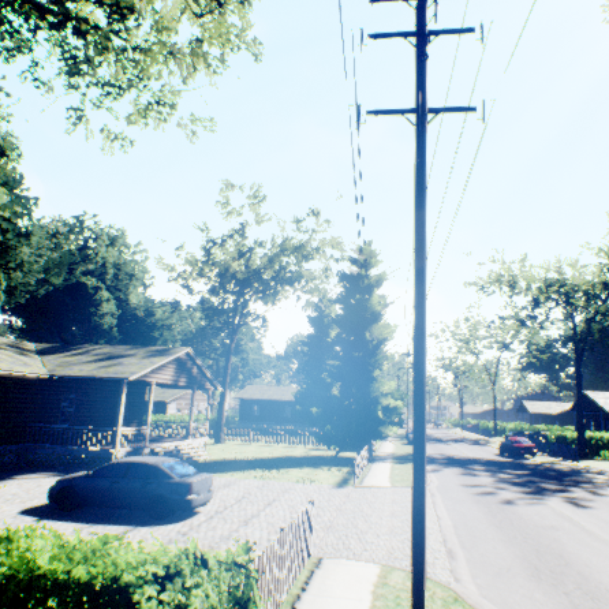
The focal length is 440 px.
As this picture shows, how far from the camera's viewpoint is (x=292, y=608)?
7020mm

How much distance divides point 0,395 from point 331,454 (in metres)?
21.6

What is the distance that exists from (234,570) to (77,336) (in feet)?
224

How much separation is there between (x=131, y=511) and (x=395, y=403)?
19985 millimetres

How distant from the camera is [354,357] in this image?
102ft

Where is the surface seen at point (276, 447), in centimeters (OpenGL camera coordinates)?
(-230, -1239, -3709)

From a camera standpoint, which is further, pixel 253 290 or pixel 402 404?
pixel 253 290

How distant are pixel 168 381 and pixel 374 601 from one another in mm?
20324

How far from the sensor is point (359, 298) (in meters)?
30.7

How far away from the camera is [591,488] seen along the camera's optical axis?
2089 centimetres

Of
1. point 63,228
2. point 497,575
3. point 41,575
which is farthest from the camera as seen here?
point 63,228

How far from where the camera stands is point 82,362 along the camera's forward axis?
78.7 feet

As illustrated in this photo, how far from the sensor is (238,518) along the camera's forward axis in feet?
43.1

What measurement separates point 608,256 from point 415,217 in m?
35.8

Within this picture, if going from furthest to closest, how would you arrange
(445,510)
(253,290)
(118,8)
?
1. (253,290)
2. (445,510)
3. (118,8)

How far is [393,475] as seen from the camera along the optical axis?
72.9 feet

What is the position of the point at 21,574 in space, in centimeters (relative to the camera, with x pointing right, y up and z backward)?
(-285, -275, -444)

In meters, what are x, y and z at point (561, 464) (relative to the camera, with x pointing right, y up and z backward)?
(19.29, -12.06, -30.90)

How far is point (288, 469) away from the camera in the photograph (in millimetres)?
24107

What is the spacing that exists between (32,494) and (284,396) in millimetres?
50356

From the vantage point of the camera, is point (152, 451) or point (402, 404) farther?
point (402, 404)

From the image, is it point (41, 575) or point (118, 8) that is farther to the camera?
point (118, 8)

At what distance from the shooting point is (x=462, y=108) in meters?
8.22
